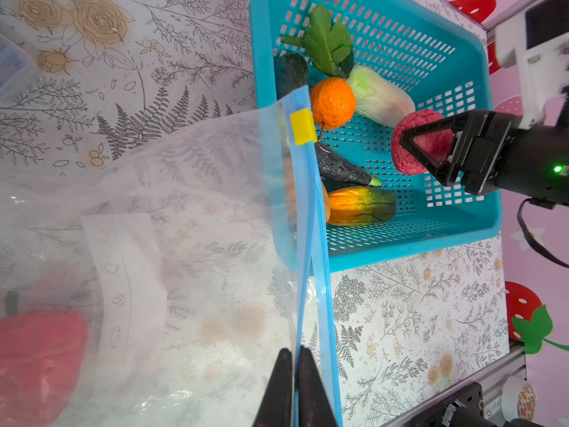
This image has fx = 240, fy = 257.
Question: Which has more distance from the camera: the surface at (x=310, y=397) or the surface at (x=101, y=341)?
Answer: Looks like the surface at (x=101, y=341).

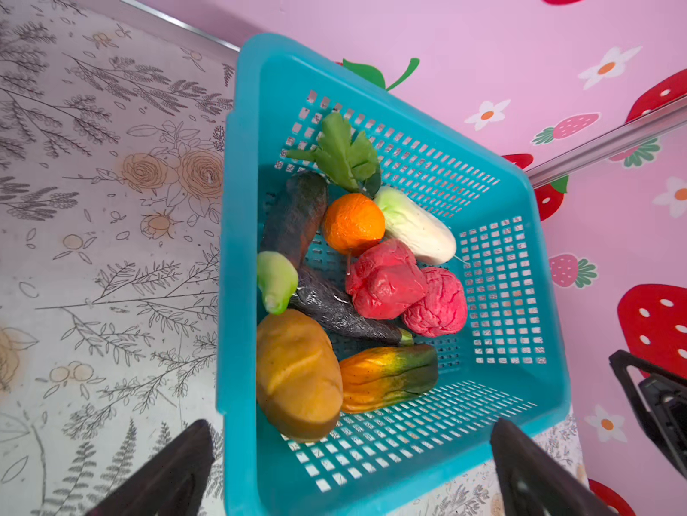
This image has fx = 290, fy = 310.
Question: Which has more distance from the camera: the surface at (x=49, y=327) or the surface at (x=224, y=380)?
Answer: Looks like the surface at (x=49, y=327).

